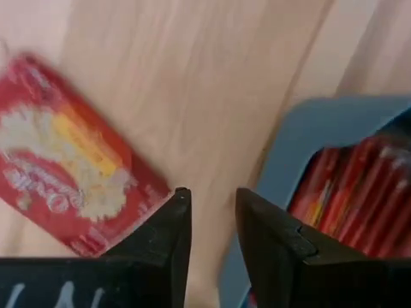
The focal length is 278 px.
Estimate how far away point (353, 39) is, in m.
0.248
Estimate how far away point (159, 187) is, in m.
0.250
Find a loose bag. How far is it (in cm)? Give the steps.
Location: (43, 159)
Edges: (8, 203), (97, 112)
Apparent size = √((97 − 8)² + (203 − 112)²) = 127 px
Real size ≈ 10.5 cm
Depth = focal length × real size ÷ apparent size = 278 × 10.5 ÷ 127 = 23.0 cm
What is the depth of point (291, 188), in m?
0.196
